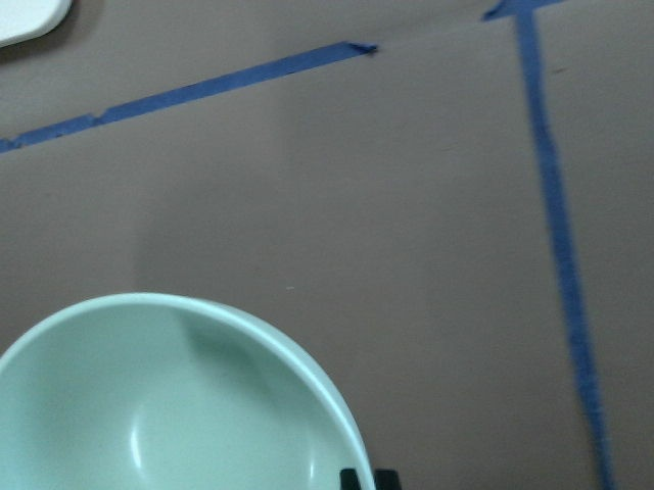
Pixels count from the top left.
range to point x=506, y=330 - 238 mm.
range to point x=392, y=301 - 256 mm.
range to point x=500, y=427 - 240 mm.
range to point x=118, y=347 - 190 mm.
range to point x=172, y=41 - 294 mm.
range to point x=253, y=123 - 279 mm.
